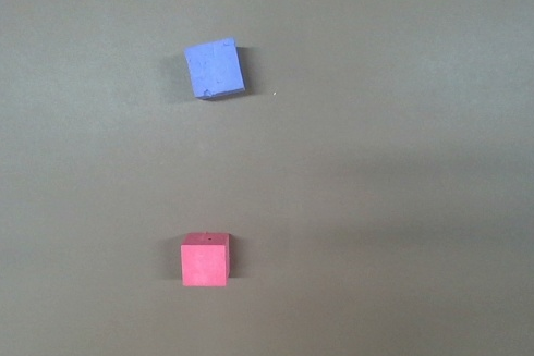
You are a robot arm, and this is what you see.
Quick check: is the red-pink cube located at (205, 259) less than 4 inches wide? yes
Which is it in the photo: is the purple cube located at (214, 69) up or down from the red-pink cube located at (205, 259)? up
